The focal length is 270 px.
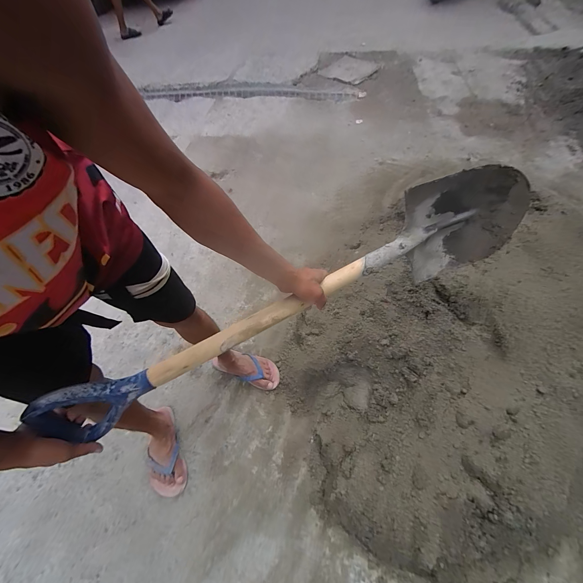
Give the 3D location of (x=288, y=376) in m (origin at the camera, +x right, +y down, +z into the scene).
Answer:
(-0.010, 0.315, 0.997)

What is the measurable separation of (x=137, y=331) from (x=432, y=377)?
1.182 meters

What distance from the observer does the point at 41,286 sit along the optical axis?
0.236 m

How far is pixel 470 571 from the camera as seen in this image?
27.74 inches

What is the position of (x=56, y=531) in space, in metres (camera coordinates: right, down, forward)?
(-0.717, 0.732, 0.822)

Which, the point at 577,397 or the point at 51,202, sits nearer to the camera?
the point at 51,202

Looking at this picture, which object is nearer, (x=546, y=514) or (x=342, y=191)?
(x=546, y=514)

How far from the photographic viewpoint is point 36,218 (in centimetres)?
18.4

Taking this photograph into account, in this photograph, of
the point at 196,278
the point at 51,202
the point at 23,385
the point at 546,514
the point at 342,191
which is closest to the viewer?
the point at 51,202

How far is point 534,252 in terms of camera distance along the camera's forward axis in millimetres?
1145

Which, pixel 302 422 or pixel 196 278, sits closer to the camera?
pixel 302 422

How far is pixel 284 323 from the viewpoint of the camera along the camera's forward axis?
1.151 m

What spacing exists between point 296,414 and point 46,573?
82.8 cm

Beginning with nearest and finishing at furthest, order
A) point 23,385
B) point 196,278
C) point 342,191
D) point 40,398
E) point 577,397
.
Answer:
point 40,398, point 23,385, point 577,397, point 196,278, point 342,191

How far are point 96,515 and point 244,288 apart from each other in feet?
2.998

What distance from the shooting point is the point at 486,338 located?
2.954 ft

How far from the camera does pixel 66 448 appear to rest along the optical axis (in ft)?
1.440

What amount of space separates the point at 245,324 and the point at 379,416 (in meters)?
0.605

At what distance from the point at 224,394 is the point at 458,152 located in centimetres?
213.5

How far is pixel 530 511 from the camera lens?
714mm

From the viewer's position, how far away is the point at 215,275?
133.6 centimetres

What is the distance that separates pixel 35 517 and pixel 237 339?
1005 millimetres

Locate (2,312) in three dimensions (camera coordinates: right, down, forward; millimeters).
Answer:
(-241, 18, 225)
